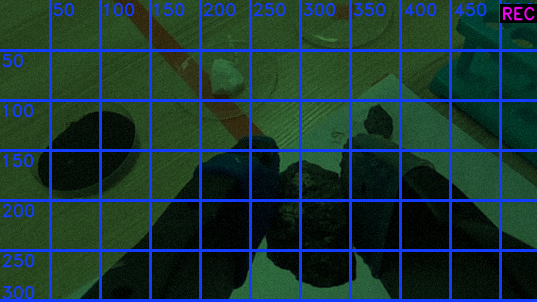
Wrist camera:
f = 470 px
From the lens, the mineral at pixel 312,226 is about 13.6 cm away.
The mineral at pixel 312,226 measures 2.2 cm across.
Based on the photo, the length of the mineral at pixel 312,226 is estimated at 3.8 cm.
